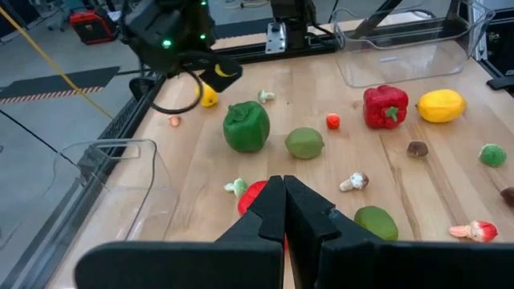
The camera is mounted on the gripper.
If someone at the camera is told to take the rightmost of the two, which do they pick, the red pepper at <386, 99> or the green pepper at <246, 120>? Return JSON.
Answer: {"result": "the red pepper"}
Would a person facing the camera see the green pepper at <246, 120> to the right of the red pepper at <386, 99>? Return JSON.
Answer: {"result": "yes"}
